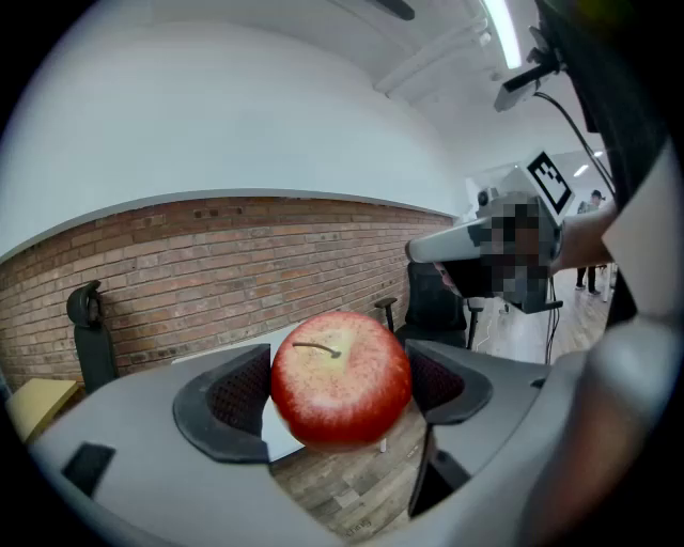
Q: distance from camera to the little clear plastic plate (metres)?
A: not found
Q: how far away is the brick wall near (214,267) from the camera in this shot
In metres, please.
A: 0.596
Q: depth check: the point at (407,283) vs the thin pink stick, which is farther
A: no thin pink stick visible
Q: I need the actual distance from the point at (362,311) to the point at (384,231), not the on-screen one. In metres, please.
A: 0.649
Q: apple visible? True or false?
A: true
